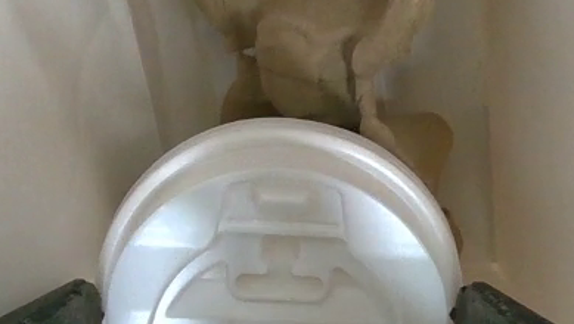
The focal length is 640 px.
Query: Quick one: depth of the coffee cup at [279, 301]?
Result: 143 millimetres
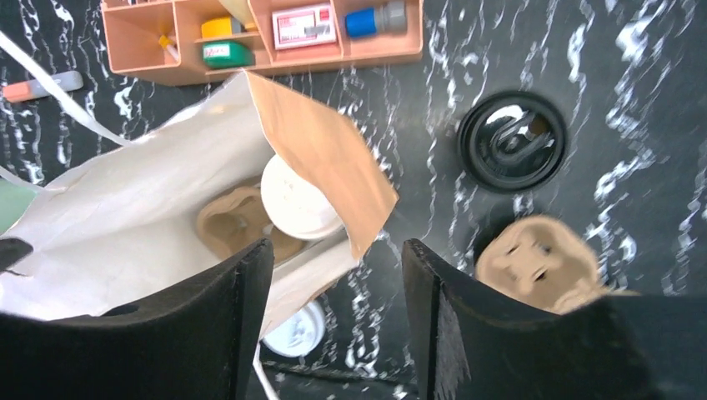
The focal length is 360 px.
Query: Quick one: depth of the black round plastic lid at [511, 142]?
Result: 290 millimetres
